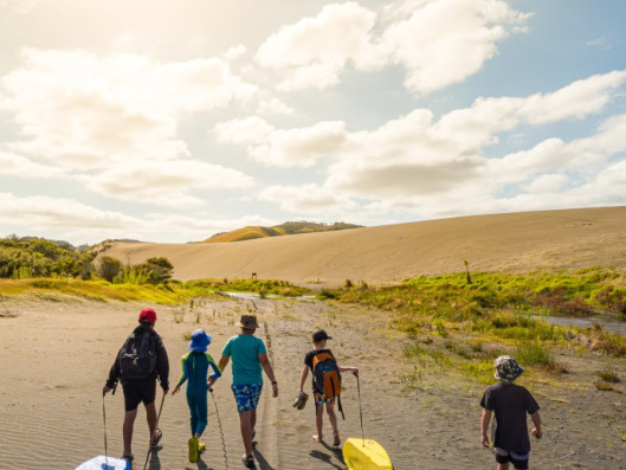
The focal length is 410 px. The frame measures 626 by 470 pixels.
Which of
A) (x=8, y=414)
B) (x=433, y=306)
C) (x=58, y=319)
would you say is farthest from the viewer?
(x=433, y=306)

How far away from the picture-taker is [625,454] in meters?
7.10

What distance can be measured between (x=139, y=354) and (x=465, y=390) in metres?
7.93

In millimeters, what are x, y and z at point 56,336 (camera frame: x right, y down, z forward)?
(-8635, 3428, 12648)

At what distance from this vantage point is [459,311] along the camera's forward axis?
24.0m

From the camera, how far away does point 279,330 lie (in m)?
18.8

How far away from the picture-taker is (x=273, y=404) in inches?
336

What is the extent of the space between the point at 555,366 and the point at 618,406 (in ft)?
10.2

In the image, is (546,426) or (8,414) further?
(546,426)

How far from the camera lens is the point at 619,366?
43.8ft

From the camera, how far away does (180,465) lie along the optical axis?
5.47 metres

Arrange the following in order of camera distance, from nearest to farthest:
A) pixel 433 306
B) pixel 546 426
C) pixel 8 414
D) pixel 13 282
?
pixel 8 414
pixel 546 426
pixel 13 282
pixel 433 306

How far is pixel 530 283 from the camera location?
36.2 metres

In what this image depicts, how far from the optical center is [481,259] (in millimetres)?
53429

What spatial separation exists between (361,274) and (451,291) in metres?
27.7

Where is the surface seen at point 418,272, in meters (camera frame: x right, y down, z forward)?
(12.81, 4.78, 53.86)

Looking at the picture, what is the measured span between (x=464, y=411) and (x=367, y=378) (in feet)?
9.48

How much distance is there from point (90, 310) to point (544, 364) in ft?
61.1

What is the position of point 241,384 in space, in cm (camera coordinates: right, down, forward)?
(-103, 212, 572)

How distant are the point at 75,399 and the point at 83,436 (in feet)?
6.36

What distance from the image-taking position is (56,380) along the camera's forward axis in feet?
27.9

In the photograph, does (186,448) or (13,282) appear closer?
(186,448)

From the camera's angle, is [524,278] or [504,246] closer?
[524,278]
